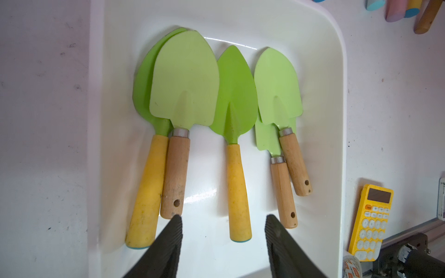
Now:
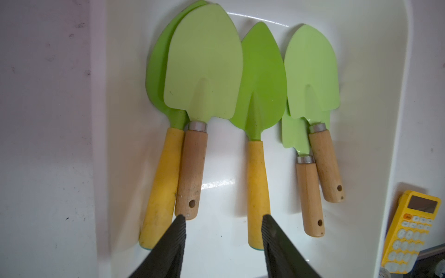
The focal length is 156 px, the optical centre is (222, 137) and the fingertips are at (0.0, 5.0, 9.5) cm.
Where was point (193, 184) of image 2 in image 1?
[177, 184]
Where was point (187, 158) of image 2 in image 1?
[171, 161]
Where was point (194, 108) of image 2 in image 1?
[177, 117]
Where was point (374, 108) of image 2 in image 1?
[327, 114]
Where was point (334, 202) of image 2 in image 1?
[303, 196]
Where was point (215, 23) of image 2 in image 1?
[194, 45]
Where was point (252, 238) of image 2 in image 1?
[233, 232]
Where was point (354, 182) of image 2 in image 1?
[318, 177]
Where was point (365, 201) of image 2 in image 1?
[327, 192]
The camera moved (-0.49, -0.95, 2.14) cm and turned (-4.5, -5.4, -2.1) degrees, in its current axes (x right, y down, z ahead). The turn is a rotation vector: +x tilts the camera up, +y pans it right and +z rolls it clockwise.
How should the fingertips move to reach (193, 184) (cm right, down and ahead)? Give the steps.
Match in image 1: (177, 184)
Lens distortion: small
Corrected for the turn = (177, 184) rotated by (4.5, 5.4, 2.1) degrees = (192, 169)
Shift in y = 169 - 184 = -15 px
Pixels from centre = 169 - 137 = 32 px
Depth = (focal length · move down - pixels from centre · move ahead) / shift = (156 · (-0.95) - 32 · 2.14) / (-15) = (-148.2 - 68.48) / (-15) = -216.68 / (-15) = 14.4 cm
Right of the camera ≈ -2.8 cm
Down from the camera ≈ 4.1 cm
From the fingertips = (right, down, depth) - fingertips = (-2.8, 4.1, 14.4) - (0.0, 5.0, 9.5) = (-2.8, -0.9, 4.9) cm
Is that point where the fingertips would close? no
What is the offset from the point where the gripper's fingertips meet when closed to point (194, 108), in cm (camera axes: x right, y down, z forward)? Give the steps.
Match in image 1: (177, 117)
Lens distortion: small
Corrected for the turn = (177, 117) rotated by (4.5, 5.4, 2.1) degrees = (193, 104)
Shift in y = 104 - 108 = -4 px, too small to triangulate
Depth by eye ≈ 14.9 cm
Right of the camera ≈ -2.7 cm
Down from the camera ≈ -2.5 cm
From the fingertips = (right, down, depth) - fingertips = (-2.7, -2.5, 14.9) - (0.0, 5.0, 9.5) = (-2.7, -7.5, 5.4) cm
Is that point where the fingertips would close? no
